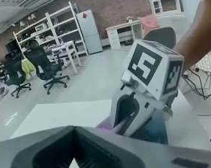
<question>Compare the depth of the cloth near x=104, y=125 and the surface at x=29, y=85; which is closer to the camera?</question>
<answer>the cloth near x=104, y=125</answer>
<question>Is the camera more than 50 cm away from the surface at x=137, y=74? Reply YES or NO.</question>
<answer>NO</answer>
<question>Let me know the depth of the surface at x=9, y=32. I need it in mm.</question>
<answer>3441 mm</answer>
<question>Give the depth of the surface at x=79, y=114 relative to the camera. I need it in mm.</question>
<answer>374 mm</answer>
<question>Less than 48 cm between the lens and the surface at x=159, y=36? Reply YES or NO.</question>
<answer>NO</answer>
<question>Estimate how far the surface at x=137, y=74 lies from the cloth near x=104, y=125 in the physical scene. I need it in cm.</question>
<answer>14.9 cm</answer>
